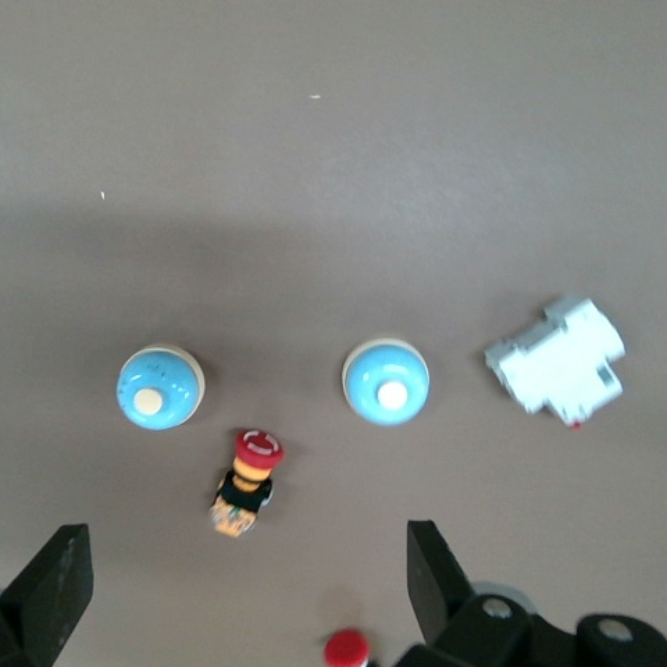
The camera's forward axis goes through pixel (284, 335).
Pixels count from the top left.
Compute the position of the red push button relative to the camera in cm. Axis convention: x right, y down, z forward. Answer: (5.2, 25.7, 44.1)
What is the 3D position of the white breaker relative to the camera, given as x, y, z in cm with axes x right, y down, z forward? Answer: (18.5, 1.8, 36.2)
